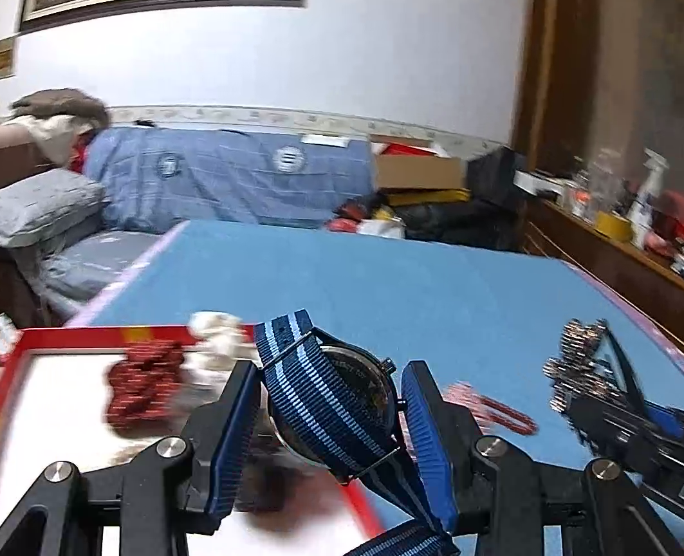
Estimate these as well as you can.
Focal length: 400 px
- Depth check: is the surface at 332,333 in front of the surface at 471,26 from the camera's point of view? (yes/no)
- Yes.
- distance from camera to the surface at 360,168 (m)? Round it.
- 1.7 meters.
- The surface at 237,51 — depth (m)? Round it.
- 1.7 meters.
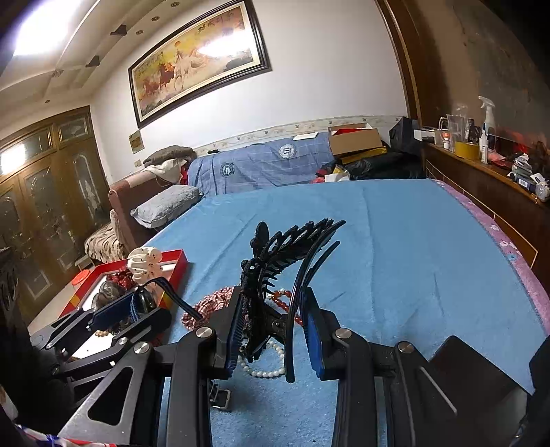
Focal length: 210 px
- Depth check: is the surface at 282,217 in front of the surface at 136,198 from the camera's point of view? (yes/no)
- Yes.
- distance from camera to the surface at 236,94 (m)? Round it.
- 1.7 meters.
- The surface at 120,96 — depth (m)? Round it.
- 2.0 meters.
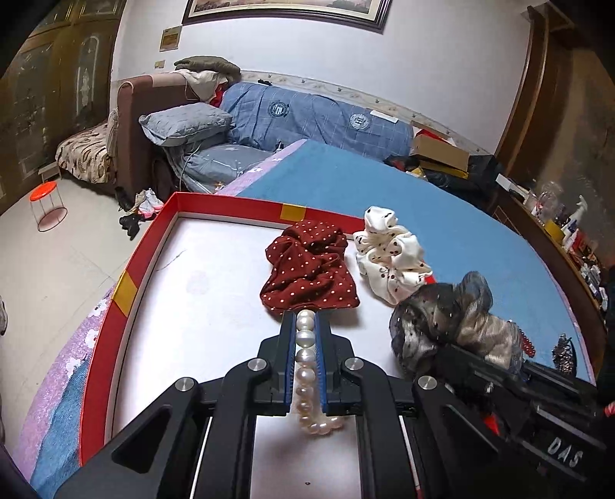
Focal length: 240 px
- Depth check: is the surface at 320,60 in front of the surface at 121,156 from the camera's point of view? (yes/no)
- No.
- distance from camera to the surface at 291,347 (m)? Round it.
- 0.1 meters.
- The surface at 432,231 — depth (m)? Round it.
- 0.4 meters.
